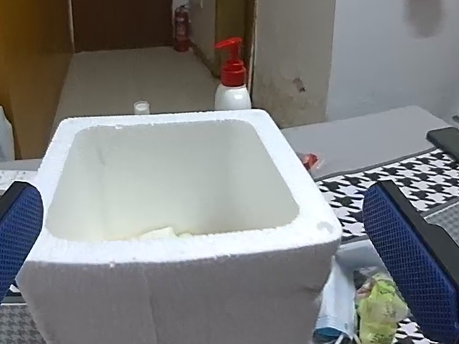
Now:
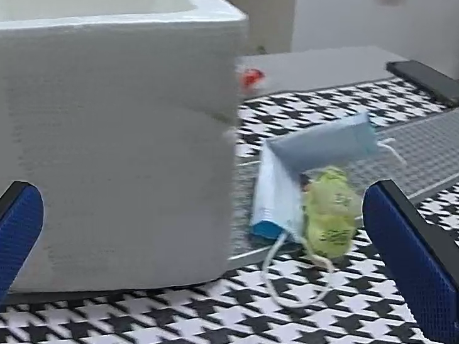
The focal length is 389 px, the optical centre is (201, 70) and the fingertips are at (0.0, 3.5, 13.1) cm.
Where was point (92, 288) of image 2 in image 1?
out of view
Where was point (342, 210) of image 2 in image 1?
[390, 321]
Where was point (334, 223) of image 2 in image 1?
[383, 330]
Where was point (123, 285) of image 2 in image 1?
out of view
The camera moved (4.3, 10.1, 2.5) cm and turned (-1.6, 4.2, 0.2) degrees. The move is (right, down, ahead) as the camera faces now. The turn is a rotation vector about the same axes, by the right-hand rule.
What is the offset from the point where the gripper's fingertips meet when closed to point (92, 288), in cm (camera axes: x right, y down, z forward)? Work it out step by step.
Same point in image 1: out of view, so can't triangulate
Depth ≈ 19.6 cm
Right of the camera ≈ -6.4 cm
Down from the camera ≈ 12.8 cm
Offset = (right, down, depth) - fingertips = (-6.4, 12.8, 19.6) - (0.0, 3.5, 13.1) = (-6.4, 9.3, 6.5) cm
Between the fingers? no
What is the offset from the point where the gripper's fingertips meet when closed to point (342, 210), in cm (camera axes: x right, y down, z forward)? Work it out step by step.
Same point in image 1: (390, 321)
Lens distortion: too large to triangulate
Depth ≈ 22.4 cm
Right of the camera ≈ 9.0 cm
Down from the camera ≈ 8.9 cm
Offset = (right, down, depth) - fingertips = (9.0, 8.9, 22.4) - (0.0, 3.5, 13.1) = (9.0, 5.4, 9.3) cm
Between the fingers? no
